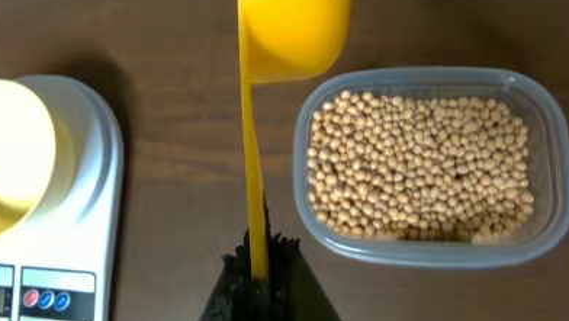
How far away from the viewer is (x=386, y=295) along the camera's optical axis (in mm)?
353

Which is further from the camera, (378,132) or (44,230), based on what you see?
(44,230)

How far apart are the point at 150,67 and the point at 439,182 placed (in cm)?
25.9

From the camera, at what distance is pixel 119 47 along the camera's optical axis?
0.42 metres

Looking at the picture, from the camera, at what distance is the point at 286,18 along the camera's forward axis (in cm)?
11.4

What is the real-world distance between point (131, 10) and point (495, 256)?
0.36 m

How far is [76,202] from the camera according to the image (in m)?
0.36

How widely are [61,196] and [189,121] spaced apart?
117 millimetres

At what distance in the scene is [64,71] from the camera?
1.386 ft

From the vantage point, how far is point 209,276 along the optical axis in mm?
372

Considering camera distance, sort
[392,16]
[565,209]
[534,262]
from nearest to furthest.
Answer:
1. [565,209]
2. [534,262]
3. [392,16]

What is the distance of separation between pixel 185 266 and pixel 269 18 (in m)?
0.30

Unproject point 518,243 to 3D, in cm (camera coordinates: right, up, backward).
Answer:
(13.5, -4.7, -28.5)

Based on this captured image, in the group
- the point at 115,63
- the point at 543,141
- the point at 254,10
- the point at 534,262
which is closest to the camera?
the point at 254,10

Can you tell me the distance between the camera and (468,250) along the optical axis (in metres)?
0.28

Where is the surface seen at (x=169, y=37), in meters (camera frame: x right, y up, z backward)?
(-0.105, 0.112, -0.413)

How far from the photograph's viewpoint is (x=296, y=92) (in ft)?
1.27

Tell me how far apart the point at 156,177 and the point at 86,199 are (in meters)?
0.06

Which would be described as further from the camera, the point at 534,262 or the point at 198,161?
the point at 198,161

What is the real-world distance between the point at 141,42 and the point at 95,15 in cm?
6.0

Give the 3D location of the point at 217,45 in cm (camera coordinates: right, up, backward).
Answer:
(-6.0, 10.1, -40.6)

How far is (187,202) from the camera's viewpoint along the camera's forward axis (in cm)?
38.5

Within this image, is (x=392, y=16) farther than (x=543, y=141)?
Yes
